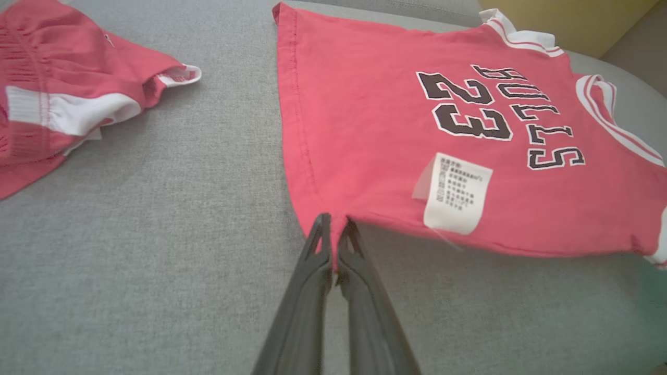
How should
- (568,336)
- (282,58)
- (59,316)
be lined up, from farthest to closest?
(282,58)
(568,336)
(59,316)

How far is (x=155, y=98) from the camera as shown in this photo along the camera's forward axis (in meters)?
0.188

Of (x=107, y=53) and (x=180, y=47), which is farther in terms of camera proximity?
(x=180, y=47)

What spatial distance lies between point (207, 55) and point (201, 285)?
0.207 m

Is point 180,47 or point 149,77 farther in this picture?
point 180,47

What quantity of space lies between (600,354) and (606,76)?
48.6 cm

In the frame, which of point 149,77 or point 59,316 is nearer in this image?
point 59,316

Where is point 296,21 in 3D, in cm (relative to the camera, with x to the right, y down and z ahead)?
(-3.8, -18.1, 25.5)

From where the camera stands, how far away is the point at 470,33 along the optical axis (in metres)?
0.322

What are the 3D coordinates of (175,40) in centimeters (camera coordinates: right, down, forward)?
(-15.2, -15.4, 23.9)

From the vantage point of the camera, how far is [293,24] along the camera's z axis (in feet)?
0.824

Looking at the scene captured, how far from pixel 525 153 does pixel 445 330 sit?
18.6 cm

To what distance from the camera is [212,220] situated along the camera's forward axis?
157 mm

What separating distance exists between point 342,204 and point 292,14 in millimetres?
220

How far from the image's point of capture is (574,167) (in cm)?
23.6

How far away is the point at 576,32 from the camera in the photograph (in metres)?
0.552

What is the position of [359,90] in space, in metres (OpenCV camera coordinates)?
(0.025, -0.102, 0.238)

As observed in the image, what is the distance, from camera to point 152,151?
0.563 ft

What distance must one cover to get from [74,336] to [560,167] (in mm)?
378

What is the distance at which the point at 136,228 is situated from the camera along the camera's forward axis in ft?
0.484

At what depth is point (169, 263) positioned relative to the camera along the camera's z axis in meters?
0.143

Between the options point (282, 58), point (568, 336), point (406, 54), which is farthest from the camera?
point (406, 54)

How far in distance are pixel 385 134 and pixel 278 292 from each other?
0.485 feet
